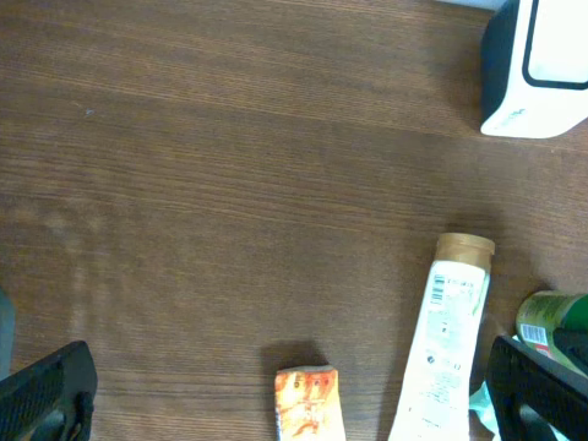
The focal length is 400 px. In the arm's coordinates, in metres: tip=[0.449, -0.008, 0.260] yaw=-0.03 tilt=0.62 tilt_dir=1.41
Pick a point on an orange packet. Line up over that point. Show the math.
Orange packet: at (310, 422)
Spot straight below the gripper: (263, 306)
Error right in the picture ≈ 0.041 m
Error up in the picture ≈ -0.092 m
Picture right, in the arm's axes = (cos(yaw), sin(yaw)) = (cos(-0.03), sin(-0.03)) = (1.000, -0.030)
Picture up, in the arm's axes = (-sin(yaw), cos(yaw)) = (0.030, 1.000)
Move = error right × picture right + error up × picture up = 0.041 × (1.000, -0.030) + (-0.092) × (0.030, 1.000) = (0.038, -0.093) m
Goal = tip + move = (0.449, -0.008) + (0.038, -0.093) = (0.487, -0.101) m
Length of the move = √(0.038² + (-0.093)²) = 0.100 m
Lined up already (within 0.02 m)? 0.100 ≥ 0.02, so no
